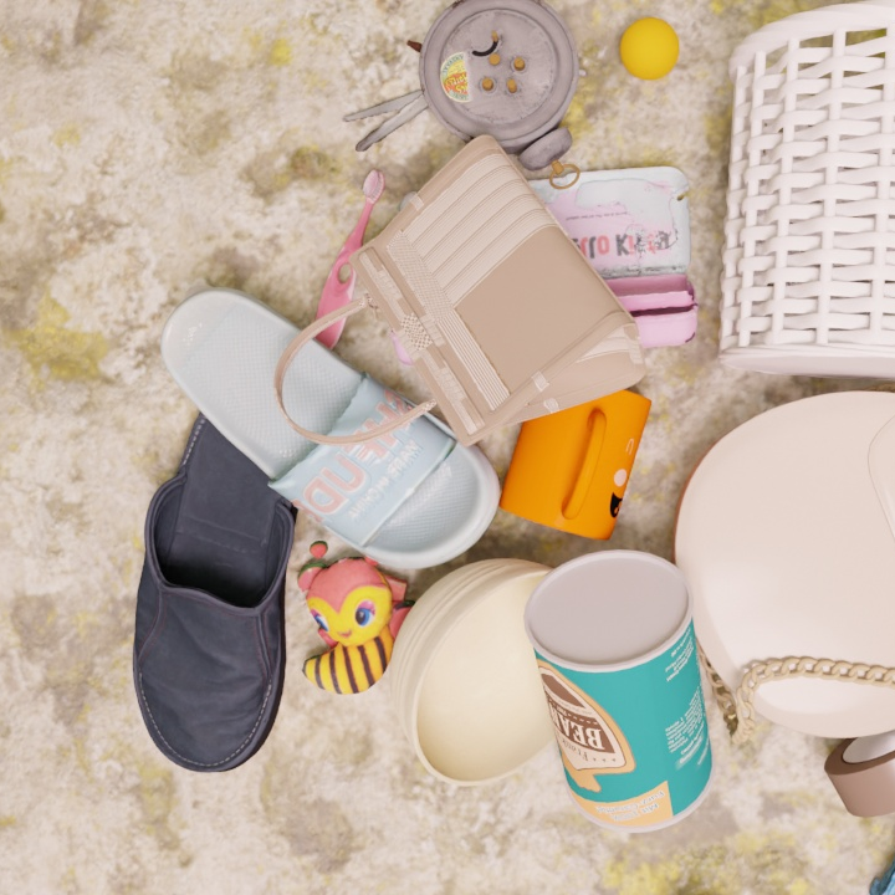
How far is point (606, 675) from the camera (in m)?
0.651
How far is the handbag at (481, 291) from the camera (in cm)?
68.0
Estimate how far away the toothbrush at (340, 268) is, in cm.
79.5
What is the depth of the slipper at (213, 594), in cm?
76.7
